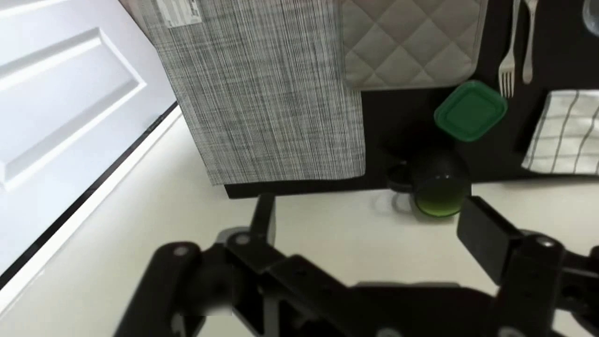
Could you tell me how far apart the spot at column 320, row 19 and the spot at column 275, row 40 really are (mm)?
It comes to 79 millimeters.
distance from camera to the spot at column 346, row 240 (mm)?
Looks like 604 millimeters.
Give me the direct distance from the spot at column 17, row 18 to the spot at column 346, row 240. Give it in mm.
They're about 1201 millimeters apart.
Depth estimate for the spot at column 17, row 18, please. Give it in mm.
1052 millimeters, roughly.
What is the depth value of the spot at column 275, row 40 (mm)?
547 millimeters.
